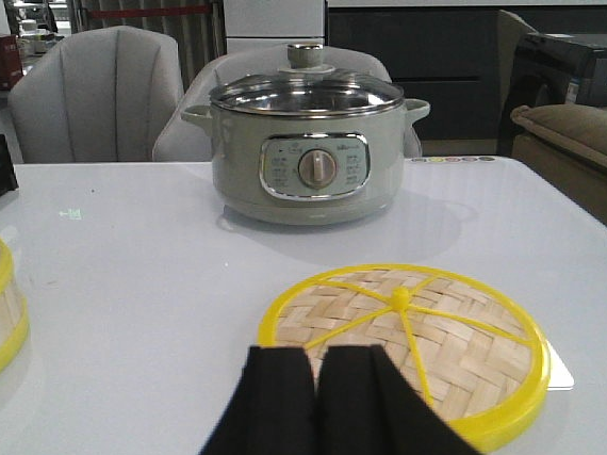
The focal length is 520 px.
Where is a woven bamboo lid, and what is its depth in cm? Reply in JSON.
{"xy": [464, 345], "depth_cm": 37.1}
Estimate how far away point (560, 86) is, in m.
1.786
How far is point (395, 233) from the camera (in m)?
0.615
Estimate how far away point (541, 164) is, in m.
1.525
